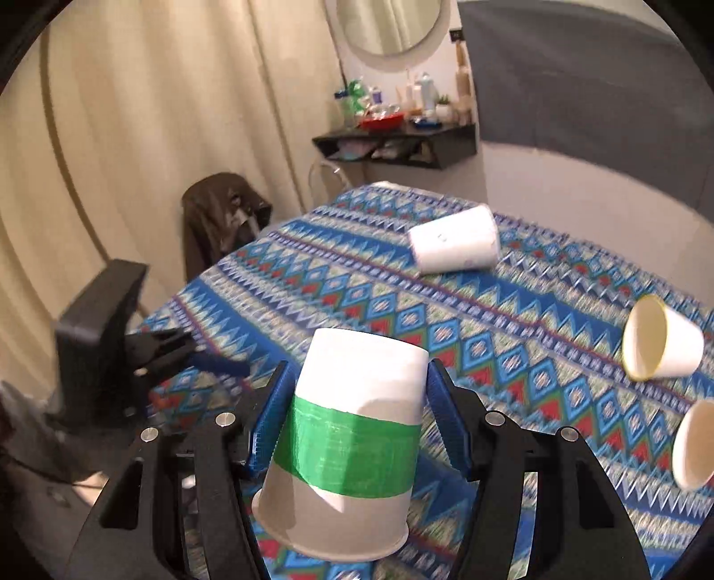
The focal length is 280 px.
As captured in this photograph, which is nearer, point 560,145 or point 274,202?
point 560,145

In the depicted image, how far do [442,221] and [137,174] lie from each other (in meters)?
1.093

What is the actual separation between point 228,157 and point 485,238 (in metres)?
1.107

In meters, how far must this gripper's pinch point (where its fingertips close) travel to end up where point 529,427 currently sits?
0.141

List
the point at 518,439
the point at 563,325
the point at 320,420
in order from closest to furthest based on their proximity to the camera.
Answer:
1. the point at 518,439
2. the point at 320,420
3. the point at 563,325

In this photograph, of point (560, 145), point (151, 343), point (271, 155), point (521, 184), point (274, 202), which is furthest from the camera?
point (274, 202)

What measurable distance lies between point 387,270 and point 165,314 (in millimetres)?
338

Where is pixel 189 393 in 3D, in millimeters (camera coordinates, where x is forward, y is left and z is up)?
(234, 171, -100)

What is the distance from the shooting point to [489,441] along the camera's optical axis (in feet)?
0.217

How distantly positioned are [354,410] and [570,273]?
315 millimetres

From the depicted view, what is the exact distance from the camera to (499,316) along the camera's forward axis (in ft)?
0.788

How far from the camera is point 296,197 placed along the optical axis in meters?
1.162

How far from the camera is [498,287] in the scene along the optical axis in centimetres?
26.8

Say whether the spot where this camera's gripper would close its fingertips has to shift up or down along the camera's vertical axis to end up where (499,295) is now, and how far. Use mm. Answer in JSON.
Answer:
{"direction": "up", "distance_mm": 38}

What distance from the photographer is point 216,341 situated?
0.289 meters

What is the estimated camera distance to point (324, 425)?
0.086 m

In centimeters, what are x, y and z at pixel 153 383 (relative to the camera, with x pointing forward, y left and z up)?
(15.3, 14.6, -6.2)

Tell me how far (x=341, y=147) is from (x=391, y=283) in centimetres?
102.5

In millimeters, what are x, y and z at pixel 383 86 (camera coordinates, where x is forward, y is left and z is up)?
(953, -126, 936)

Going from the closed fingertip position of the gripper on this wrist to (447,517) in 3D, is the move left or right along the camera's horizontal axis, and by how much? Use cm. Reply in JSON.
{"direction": "right", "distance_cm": 5.7}

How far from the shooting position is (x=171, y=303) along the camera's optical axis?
371 mm

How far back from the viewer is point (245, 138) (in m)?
0.969

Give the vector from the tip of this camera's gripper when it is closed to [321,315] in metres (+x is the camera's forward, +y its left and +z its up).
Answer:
(0.159, 0.036, 0.017)

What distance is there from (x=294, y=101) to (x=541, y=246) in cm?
112.4

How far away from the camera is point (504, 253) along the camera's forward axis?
0.308 meters

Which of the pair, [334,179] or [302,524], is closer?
[302,524]

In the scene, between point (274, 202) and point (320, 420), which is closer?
point (320, 420)
